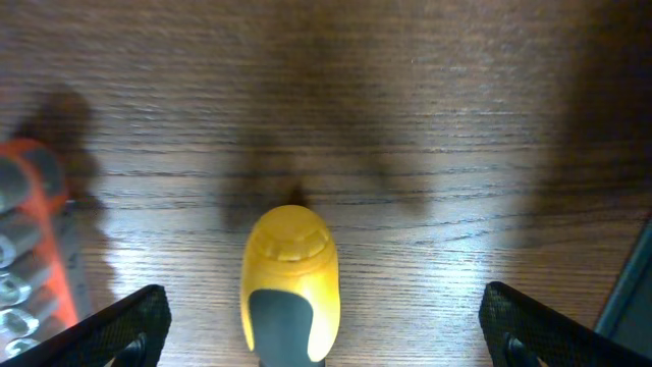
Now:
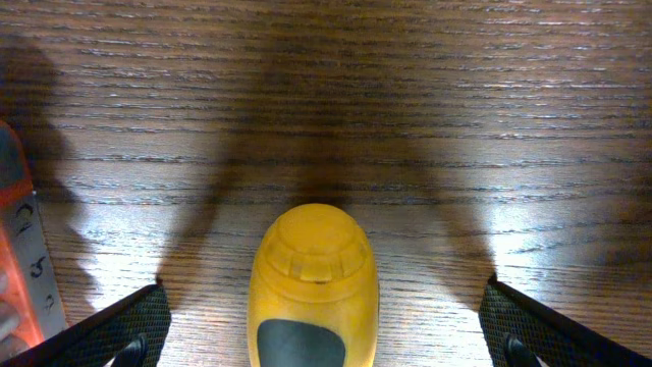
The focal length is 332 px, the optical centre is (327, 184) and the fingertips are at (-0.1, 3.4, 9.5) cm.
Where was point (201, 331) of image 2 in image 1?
[203, 312]
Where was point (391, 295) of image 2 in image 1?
[356, 276]
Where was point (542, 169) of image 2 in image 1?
[465, 175]
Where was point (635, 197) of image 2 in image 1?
[536, 194]
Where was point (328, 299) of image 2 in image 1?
[298, 272]
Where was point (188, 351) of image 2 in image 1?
[193, 328]
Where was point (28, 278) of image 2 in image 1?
[65, 270]
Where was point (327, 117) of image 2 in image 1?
[298, 140]
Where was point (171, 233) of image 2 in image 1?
[179, 231]
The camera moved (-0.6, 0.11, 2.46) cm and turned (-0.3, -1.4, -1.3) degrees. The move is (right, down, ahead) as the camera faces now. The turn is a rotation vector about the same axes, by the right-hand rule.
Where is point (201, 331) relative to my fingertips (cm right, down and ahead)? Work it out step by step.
In image 1: (203, 312)
Lens distortion: small
Without the rotation = (203, 312) rotated by (0.3, 1.4, 1.3) degrees = (210, 306)
Parallax in y = 306 - 331 = -25 px
Pixels from centre = 306 - 184 = 122 px
Depth = (focal length * move down - pixels from centre * move ahead) / parallax = (332 * 0.11 - 122 * 2.46) / (-25) = (36.52 - 300.12) / (-25) = -263.6 / (-25) = 10.5 cm
Right of the camera = (x - centre x) * depth / focal length = (201 - 327) * 10.5 / 332 = -4.0 cm
Down from the camera = (y - centre y) * depth / focal length = (331 - 184) * 10.5 / 332 = 4.6 cm
Offset = (right, down, depth) - fingertips = (-4.0, 4.6, 10.5) - (-0.1, 3.4, 9.5) = (-3.9, 1.2, 1.0) cm
Would closing now pinch that exact spot? maybe
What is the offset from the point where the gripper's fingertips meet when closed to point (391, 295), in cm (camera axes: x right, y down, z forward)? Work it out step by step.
In image 1: (356, 276)
Lens distortion: small
Without the rotation = (356, 276) rotated by (0.3, 1.4, 1.3) degrees = (362, 275)
Parallax in x = 362 - 391 = -29 px
Pixels from centre = 362 - 327 = 35 px
Depth = (focal length * move right - pixels from centre * move ahead) / parallax = (332 * (-0.6) - 35 * 2.46) / (-29) = (-199.2 - 86.1) / (-29) = -285.3 / (-29) = 9.8 cm
Right of the camera = (x - centre x) * depth / focal length = (391 - 327) * 9.8 / 332 = 1.9 cm
Down from the camera = (y - centre y) * depth / focal length = (295 - 184) * 9.8 / 332 = 3.3 cm
Offset = (right, down, depth) - fingertips = (1.9, 3.3, 9.8) - (-0.1, 3.4, 9.5) = (2.0, -0.1, 0.3) cm
Would closing now pinch that exact spot? maybe
